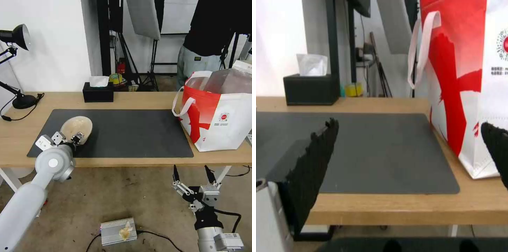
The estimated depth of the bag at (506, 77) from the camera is 0.287m.
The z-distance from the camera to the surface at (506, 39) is 0.281m.
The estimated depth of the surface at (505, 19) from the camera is 0.278m.
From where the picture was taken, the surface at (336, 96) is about 0.842m away.
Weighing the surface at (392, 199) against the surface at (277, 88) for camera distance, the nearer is the surface at (392, 199).
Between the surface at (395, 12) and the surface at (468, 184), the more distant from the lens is the surface at (395, 12).
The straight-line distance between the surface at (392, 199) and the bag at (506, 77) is 0.262m.
